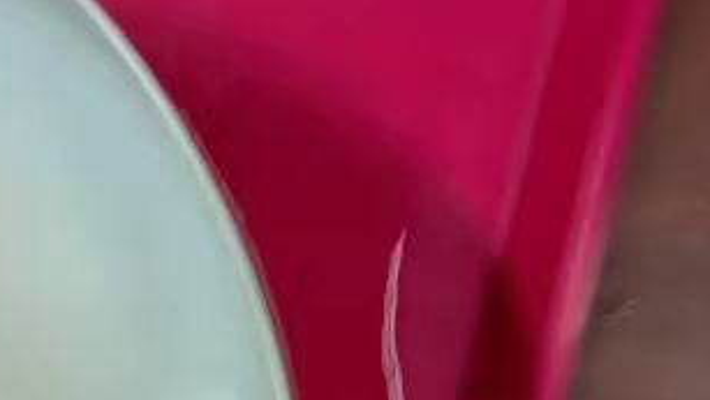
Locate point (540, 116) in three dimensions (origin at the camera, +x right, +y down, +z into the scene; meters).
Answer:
(0.039, -0.018, 0.163)

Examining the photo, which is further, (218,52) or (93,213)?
(218,52)

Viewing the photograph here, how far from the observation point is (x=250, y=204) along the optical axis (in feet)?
0.524

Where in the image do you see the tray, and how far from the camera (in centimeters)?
(493, 47), 16.3 centimeters

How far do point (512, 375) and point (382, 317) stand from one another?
0.099 feet

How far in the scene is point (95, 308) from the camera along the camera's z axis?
12.9 cm

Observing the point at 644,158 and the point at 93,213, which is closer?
the point at 93,213

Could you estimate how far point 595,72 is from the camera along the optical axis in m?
0.160

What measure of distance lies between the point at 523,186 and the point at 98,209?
88 millimetres

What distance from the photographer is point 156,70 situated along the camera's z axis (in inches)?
6.27

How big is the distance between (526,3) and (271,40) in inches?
2.15

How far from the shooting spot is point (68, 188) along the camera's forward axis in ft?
0.428

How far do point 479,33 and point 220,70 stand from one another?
5.6 cm

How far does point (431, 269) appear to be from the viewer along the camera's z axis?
16.2cm

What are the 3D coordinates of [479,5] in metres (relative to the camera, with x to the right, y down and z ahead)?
(0.026, -0.041, 0.163)

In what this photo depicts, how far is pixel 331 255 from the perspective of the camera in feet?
0.527

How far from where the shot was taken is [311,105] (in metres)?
0.161
